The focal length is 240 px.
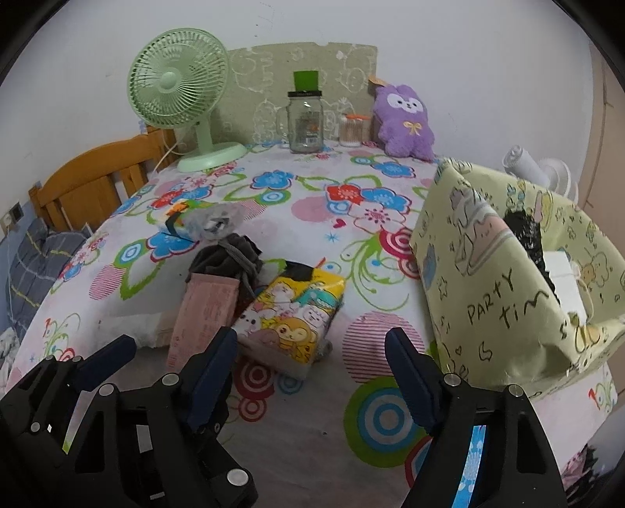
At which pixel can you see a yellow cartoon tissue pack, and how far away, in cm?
[295,317], 13.8 cm

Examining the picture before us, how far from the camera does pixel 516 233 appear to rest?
139mm

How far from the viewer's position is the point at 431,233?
160mm

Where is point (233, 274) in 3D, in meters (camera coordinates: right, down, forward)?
(-0.058, 0.004, 0.173)

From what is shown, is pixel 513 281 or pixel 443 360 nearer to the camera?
pixel 513 281

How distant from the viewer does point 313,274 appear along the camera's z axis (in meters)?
0.168

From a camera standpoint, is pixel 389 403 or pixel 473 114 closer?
pixel 389 403

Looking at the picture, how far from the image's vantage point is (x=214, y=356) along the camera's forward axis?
3.47 inches

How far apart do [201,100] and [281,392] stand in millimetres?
471

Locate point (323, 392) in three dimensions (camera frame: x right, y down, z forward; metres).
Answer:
(0.008, 0.074, 0.129)

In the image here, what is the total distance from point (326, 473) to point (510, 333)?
0.111m

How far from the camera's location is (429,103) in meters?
0.488

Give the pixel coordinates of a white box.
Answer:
(563,278)

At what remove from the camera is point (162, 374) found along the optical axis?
134 mm

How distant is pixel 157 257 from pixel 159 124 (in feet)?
1.070

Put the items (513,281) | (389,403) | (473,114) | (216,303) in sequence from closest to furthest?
(513,281) → (389,403) → (216,303) → (473,114)

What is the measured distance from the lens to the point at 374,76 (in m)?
0.454

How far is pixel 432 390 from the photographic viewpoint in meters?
0.067

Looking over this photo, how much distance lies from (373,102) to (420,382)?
0.653m
